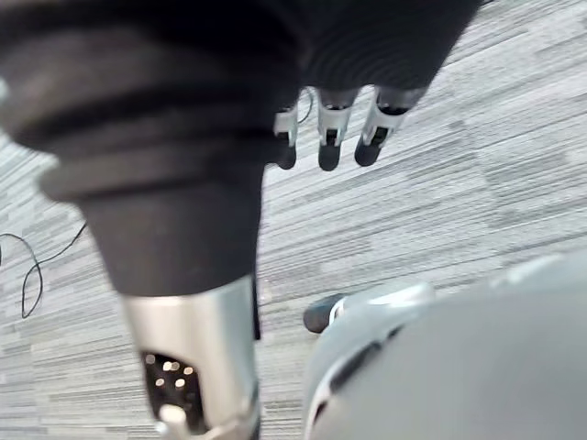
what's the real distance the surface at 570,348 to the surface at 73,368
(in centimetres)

The segment joining the surface at 570,348 and the surface at 73,368 has a length of 124.9 cm.

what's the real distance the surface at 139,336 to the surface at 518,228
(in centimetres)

The segment joining the surface at 139,336 and the surface at 518,228 has a length of 63.6 cm.

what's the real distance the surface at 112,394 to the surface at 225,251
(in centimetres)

The segment joining the surface at 112,394 and the surface at 225,251 has a length of 107.8 cm.

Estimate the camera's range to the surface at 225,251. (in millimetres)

The camera is separated from the surface at 225,251 by 56 mm.

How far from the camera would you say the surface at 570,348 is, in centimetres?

The surface at 570,348 is at a depth of 11.9 cm.

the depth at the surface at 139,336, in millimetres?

The depth of the surface at 139,336 is 58 mm.

